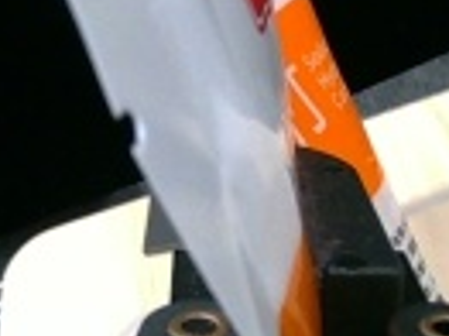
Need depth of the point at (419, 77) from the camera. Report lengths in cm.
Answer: 104.5 cm
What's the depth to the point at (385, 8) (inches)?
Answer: 37.7 in
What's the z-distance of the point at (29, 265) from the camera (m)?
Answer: 0.352 m
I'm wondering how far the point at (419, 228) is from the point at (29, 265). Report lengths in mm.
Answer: 217 mm
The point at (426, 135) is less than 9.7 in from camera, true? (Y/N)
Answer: N
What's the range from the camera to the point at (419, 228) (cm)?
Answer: 19.2 cm
